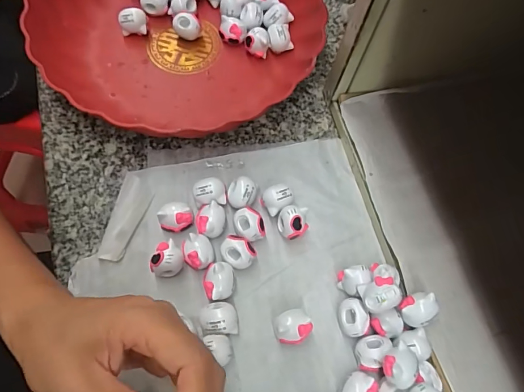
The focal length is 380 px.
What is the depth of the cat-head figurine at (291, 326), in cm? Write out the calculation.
Edges: (274, 326), (313, 326)
Actual span ≈ 2.7 cm
Span in the image = 313 - 274 = 39 px
Depth = focal length * actual span / span in the image = 380 * 2.7 / 39 = 26.3 cm
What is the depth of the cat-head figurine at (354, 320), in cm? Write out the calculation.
Edges: (353, 297), (353, 338)
Actual span ≈ 2.9 cm
Span in the image = 338 - 297 = 41 px
Depth = focal length * actual span / span in the image = 380 * 2.9 / 41 = 26.9 cm
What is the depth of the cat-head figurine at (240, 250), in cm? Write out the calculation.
Edges: (223, 240), (251, 264)
Actual span ≈ 2.7 cm
Span in the image = sqrt((251 - 223)^2 + (264 - 240)^2) = 37 px
Depth = focal length * actual span / span in the image = 380 * 2.7 / 37 = 27.7 cm
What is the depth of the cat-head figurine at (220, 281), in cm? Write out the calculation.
Edges: (218, 261), (218, 300)
Actual span ≈ 2.8 cm
Span in the image = 300 - 261 = 39 px
Depth = focal length * actual span / span in the image = 380 * 2.8 / 39 = 27.3 cm
